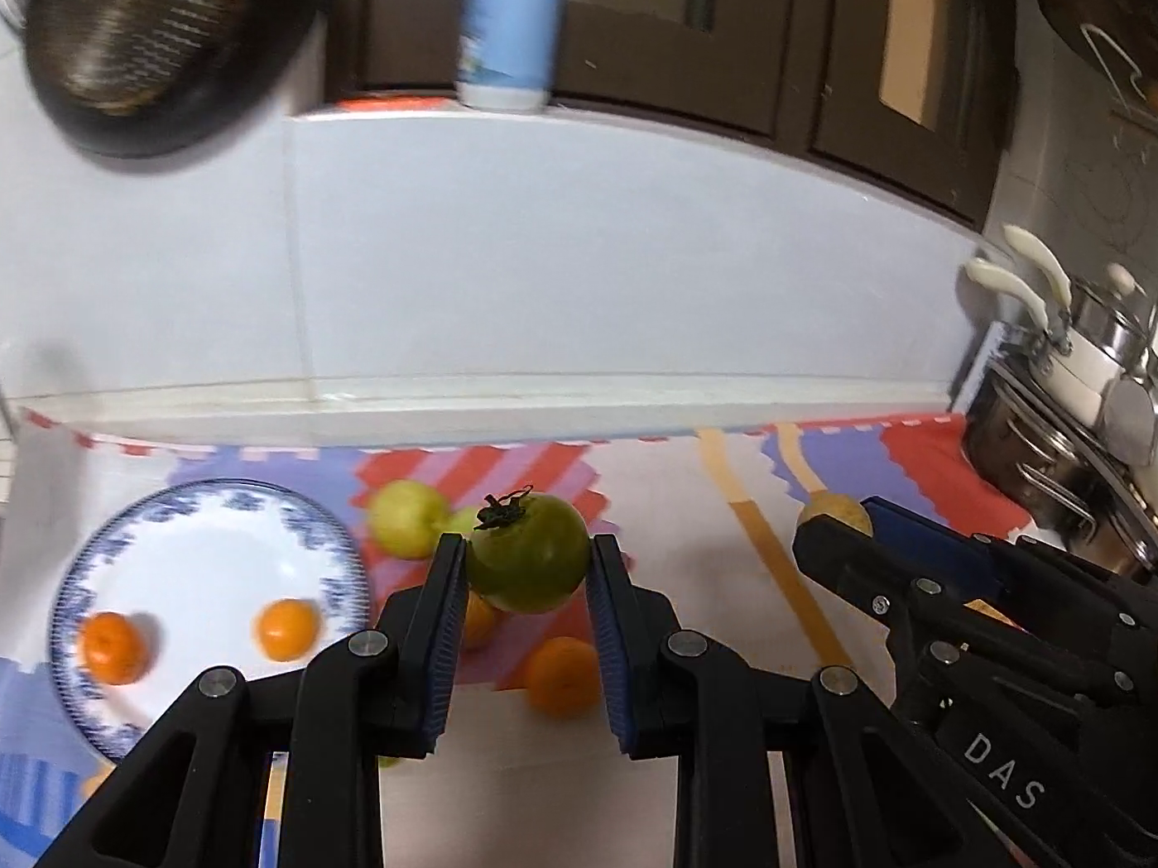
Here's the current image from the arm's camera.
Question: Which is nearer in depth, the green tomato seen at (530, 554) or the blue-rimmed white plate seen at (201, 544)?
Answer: the green tomato

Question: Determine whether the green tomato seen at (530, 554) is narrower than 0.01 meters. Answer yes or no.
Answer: no

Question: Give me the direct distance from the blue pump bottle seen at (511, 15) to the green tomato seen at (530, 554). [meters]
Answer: 0.298 meters

